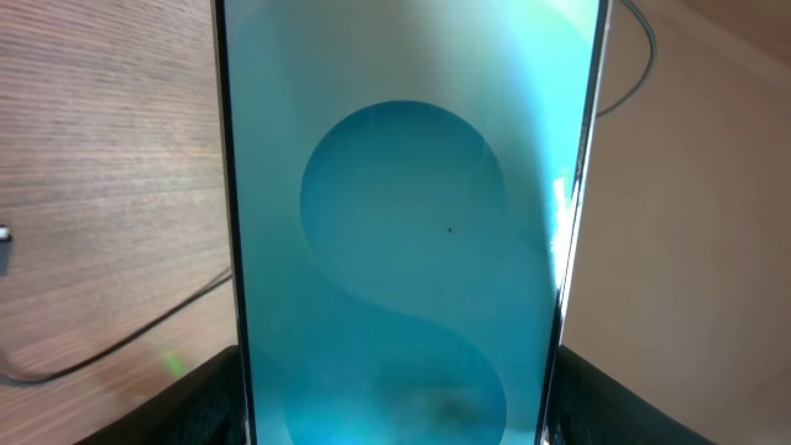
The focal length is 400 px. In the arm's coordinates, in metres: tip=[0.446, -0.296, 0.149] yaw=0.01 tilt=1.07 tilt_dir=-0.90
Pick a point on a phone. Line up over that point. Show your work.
Phone: at (408, 105)
Where the gripper would land: (392, 365)
Offset right in the picture ≈ 0.036 m
Offset up in the picture ≈ 0.038 m
Picture right, in the arm's axes = (cos(yaw), sin(yaw)) = (cos(0.01), sin(0.01)) = (1.000, 0.010)
Picture up, in the arm's axes = (-sin(yaw), cos(yaw)) = (-0.010, 1.000)
Move = offset right × picture right + offset up × picture up = 0.036 × (1.000, 0.010) + 0.038 × (-0.010, 1.000) = (0.036, 0.038) m
Goal = tip + move = (0.446, -0.296) + (0.036, 0.038) = (0.482, -0.258) m
Length of the move = √(0.036² + 0.038²) = 0.052 m
Lined up before the move (within 0.02 m)? 0.052 ≥ 0.02, so no
